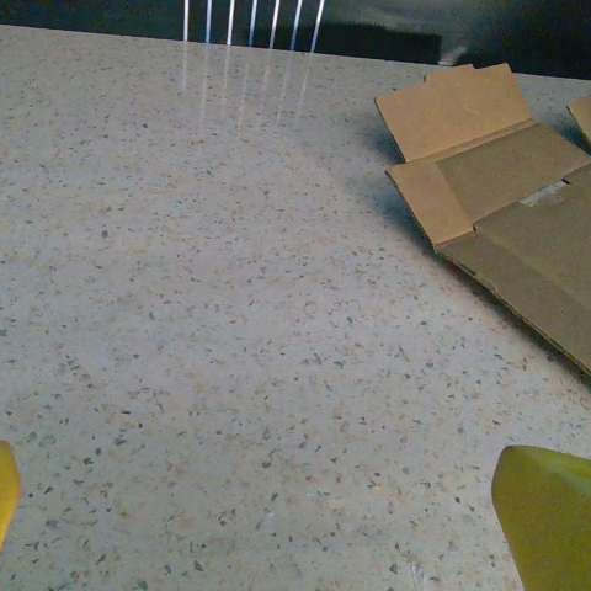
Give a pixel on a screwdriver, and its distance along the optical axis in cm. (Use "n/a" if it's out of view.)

n/a

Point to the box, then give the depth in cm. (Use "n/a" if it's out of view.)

543,209, 29.9 centimeters

